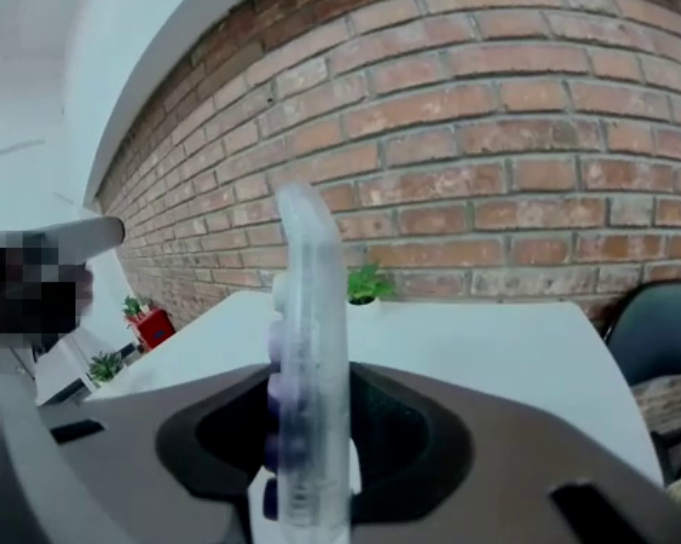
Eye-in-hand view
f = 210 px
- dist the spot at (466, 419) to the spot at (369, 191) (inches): 13.5
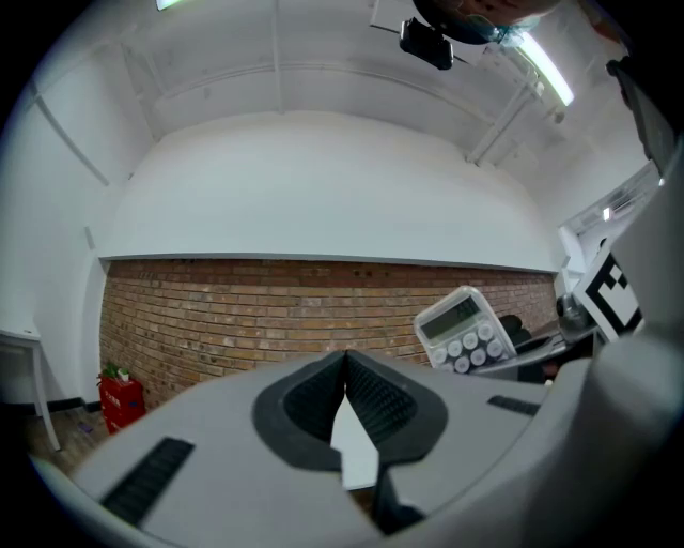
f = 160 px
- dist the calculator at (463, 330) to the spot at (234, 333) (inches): 38.2
